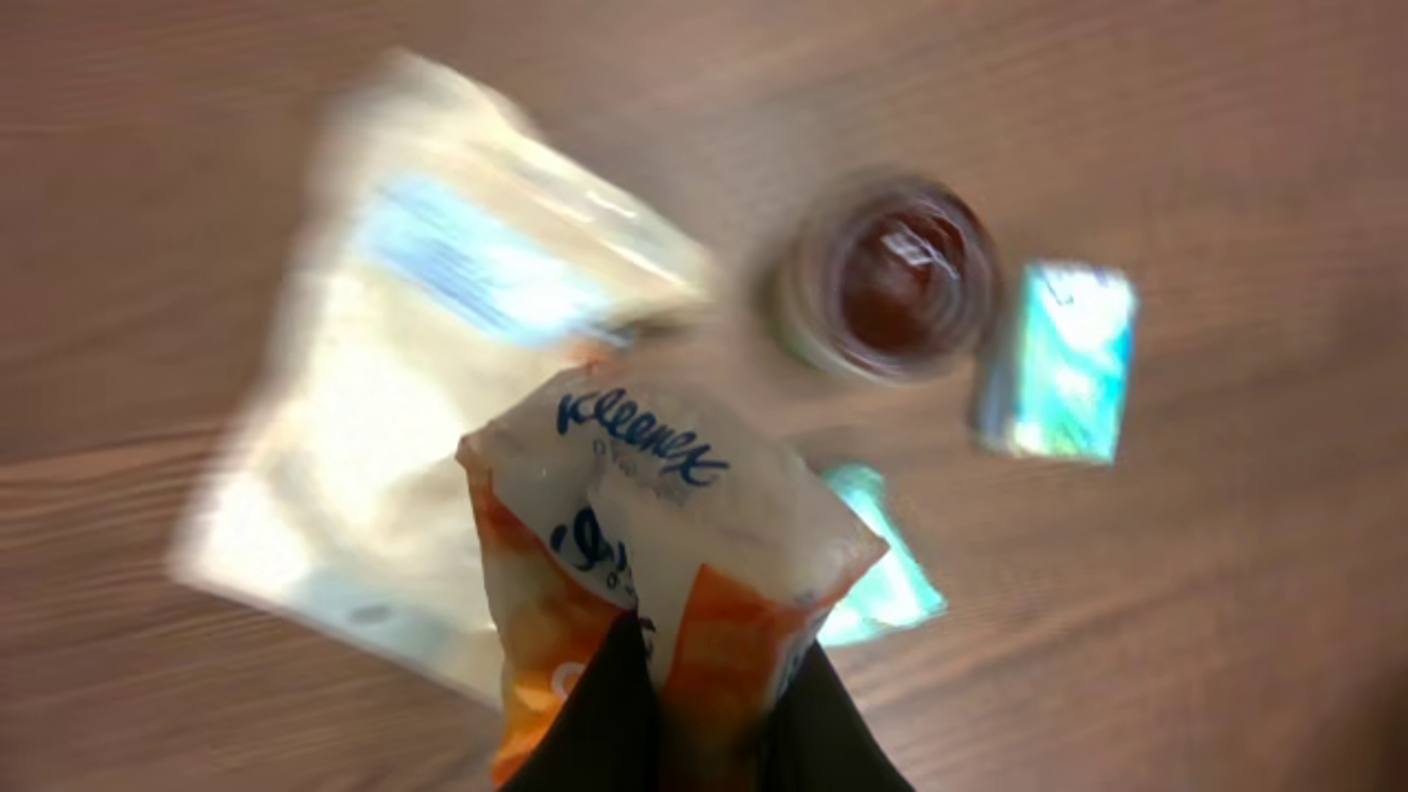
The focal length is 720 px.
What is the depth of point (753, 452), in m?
0.08
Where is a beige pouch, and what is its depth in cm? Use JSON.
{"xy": [480, 260], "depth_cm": 23.4}
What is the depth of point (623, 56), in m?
0.29
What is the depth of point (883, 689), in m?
0.33
